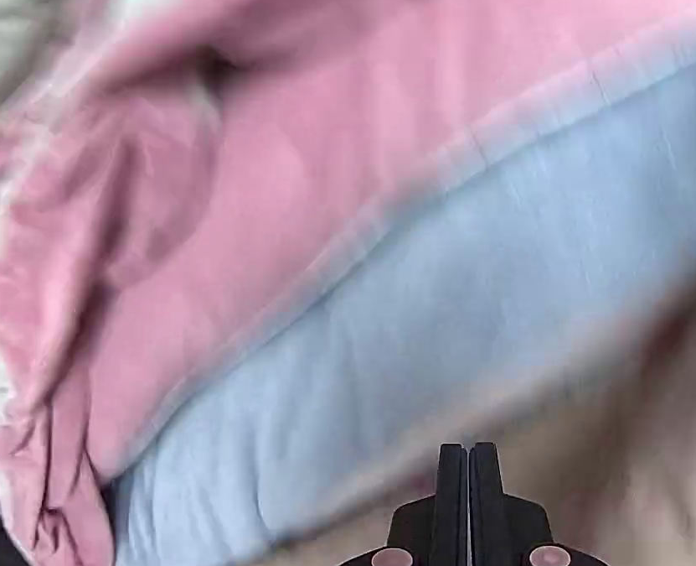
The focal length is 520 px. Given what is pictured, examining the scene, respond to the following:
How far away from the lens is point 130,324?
0.283 m

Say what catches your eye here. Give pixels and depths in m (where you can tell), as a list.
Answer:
- pink blanket (314, 88): 0.222 m
- blue blanket (431, 340)

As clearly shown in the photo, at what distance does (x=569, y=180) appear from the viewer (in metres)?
0.226

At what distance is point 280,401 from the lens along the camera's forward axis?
1.026 ft

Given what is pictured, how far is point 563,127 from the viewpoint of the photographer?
218 mm

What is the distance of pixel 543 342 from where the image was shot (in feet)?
0.811

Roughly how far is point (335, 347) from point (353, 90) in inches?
5.48

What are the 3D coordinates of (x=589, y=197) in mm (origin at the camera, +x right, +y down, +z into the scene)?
(113, -42, 224)

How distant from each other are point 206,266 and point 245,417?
0.118 metres

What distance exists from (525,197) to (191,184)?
0.527 feet

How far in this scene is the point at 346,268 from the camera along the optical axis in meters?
0.271

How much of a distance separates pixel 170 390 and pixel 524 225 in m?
0.229

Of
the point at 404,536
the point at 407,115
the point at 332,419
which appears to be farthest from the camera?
the point at 332,419

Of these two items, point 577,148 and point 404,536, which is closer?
point 404,536

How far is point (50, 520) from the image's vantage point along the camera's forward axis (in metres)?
0.355

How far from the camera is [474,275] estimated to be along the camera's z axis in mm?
252

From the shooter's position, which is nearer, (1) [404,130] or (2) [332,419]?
(1) [404,130]

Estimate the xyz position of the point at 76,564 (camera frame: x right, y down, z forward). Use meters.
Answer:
(-0.268, 0.244, 0.379)
